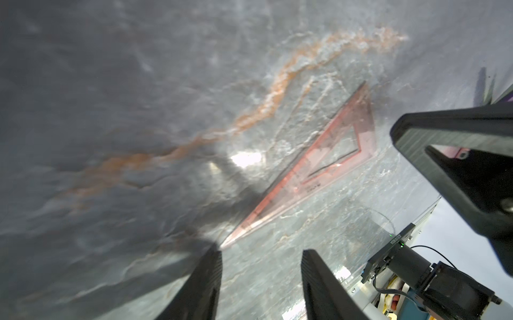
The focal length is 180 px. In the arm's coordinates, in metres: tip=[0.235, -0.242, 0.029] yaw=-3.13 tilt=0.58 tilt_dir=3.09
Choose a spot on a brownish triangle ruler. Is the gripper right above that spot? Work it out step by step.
Brownish triangle ruler: pixel (310, 176)
Spot straight below the gripper: (245, 239)
Offset right in the image ≈ 0.047 m
Offset up in the image ≈ 0.025 m
Image right, in the arm's axes = (cos(yaw), sin(yaw)) = (cos(-3.13), sin(-3.13)) = (-1.000, -0.012)
Image up, in the arm's axes = (-sin(yaw), cos(yaw)) = (0.012, -1.000)
Move = offset right * image right + offset up * image up = 0.047 * (-1.000, -0.012) + 0.025 * (0.012, -1.000) = (-0.047, -0.026) m
Target = tip + move = (0.235, -0.242) + (-0.047, -0.026) = (0.188, -0.268) m
Length of the move = sqrt((-0.047)^2 + (-0.026)^2) = 0.054 m
Lined up (within 0.02 m)? 0.054 >= 0.02, so no
